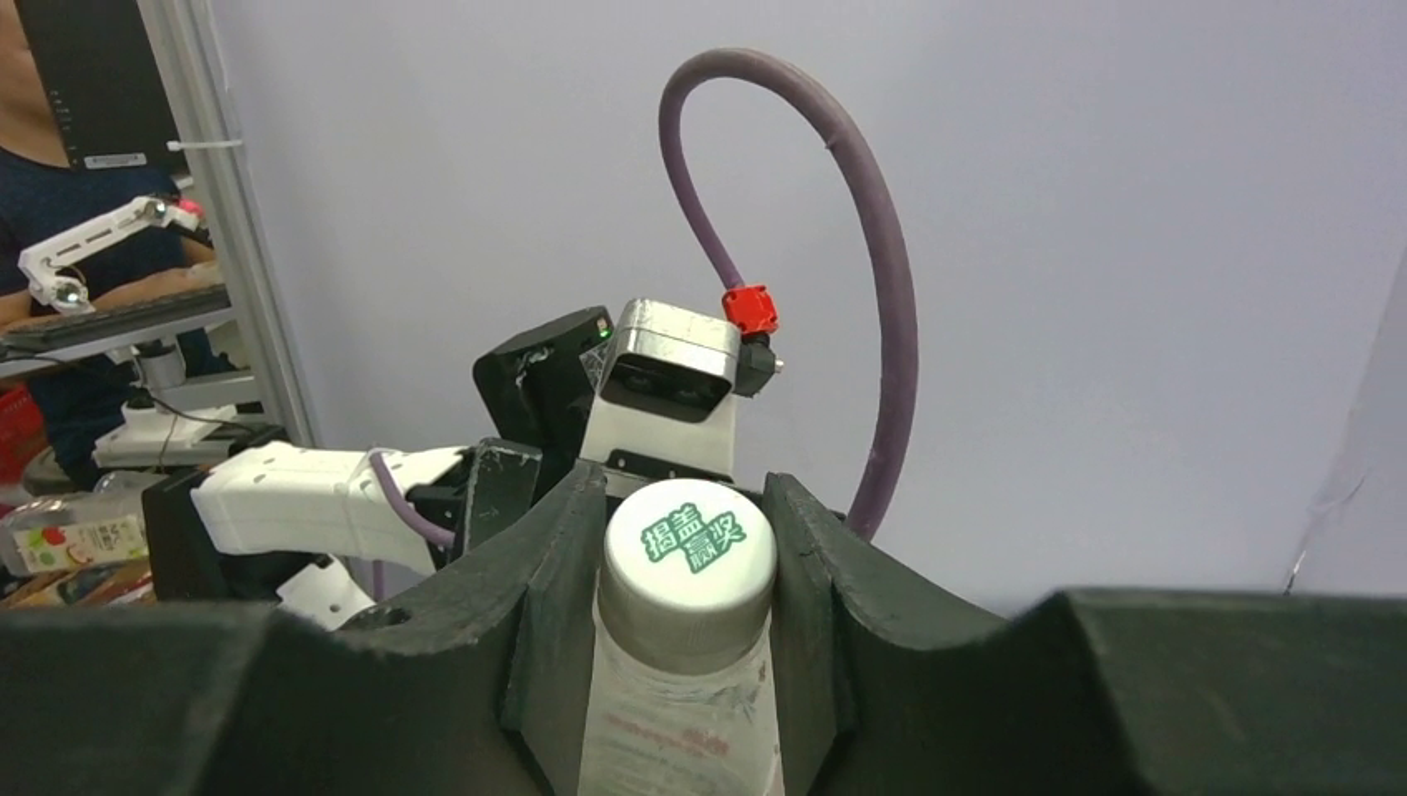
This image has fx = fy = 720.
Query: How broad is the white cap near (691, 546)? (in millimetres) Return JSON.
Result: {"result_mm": 27}
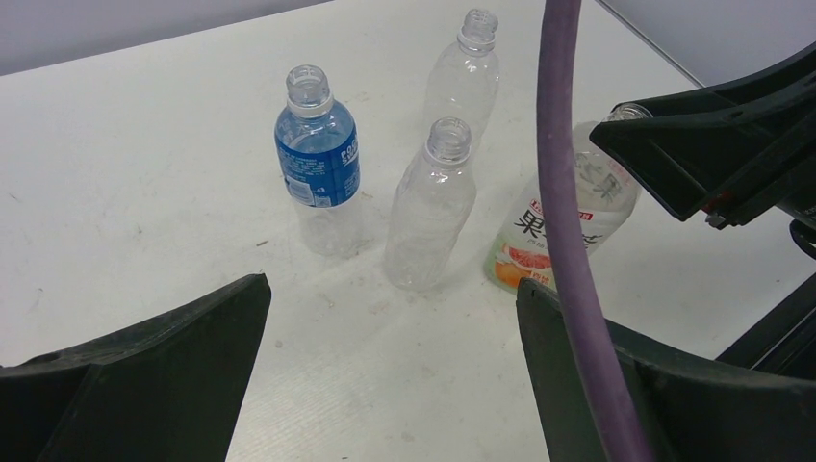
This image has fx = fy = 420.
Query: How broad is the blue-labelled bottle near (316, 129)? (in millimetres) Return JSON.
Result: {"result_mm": 59}
